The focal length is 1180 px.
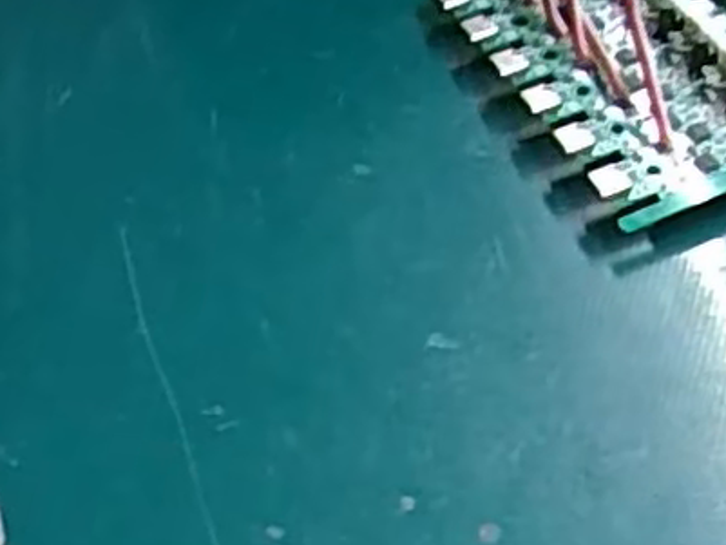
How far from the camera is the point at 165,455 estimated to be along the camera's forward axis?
0.24 m

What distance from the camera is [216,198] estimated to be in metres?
0.28

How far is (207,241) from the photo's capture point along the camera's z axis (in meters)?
0.28

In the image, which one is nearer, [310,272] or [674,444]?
[674,444]

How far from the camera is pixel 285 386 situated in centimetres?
24.4

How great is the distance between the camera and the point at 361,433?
234 millimetres

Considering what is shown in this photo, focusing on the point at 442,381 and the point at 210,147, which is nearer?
the point at 442,381

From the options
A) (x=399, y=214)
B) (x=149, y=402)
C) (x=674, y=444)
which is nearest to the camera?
(x=674, y=444)

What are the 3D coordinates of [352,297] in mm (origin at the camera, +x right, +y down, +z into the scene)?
(-2, 6, 261)

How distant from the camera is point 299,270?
0.27 m

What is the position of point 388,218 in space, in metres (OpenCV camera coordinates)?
(0.006, -0.012, 0.275)

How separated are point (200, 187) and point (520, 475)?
11.1 centimetres

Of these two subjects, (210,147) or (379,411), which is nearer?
(379,411)

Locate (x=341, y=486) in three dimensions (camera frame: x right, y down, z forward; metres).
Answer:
(-0.004, 0.041, 0.226)

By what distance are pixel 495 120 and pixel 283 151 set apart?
5.2cm

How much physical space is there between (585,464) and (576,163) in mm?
80

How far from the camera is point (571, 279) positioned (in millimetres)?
260

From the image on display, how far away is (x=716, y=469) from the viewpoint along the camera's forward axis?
0.22 meters

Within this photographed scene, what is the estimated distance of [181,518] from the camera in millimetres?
227

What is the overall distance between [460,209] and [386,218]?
17mm

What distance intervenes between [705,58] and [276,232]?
10.9 cm

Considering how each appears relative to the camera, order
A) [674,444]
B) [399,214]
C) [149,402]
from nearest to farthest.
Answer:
1. [674,444]
2. [149,402]
3. [399,214]

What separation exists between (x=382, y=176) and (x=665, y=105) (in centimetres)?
6.8
